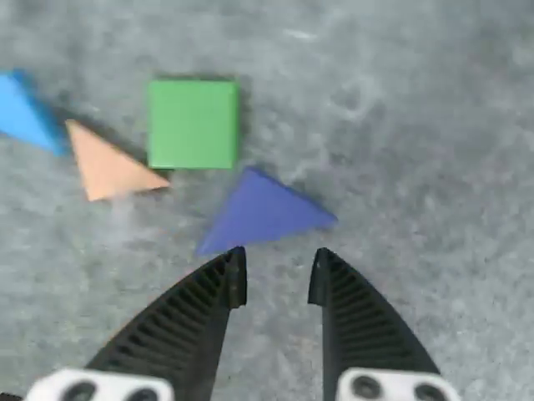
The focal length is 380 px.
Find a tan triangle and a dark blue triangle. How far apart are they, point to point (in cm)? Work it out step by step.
Tan triangle: pixel (108, 167), depth ≈ 15.8 cm
Dark blue triangle: pixel (262, 212), depth ≈ 16.7 cm
Offset across the image ≈ 6.7 cm
Depth offset = 16.7 - 15.8 = 0.9 cm
Straight-line distance = √(offset across the image² + depth offset²) = √(6.7² + 0.9²) = 6.8 cm
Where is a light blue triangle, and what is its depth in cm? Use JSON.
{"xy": [25, 114], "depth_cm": 14.5}
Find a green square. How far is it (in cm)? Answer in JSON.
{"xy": [193, 124], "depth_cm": 15.3}
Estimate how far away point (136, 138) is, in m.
0.161
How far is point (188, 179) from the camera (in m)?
0.168
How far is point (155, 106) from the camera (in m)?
0.151
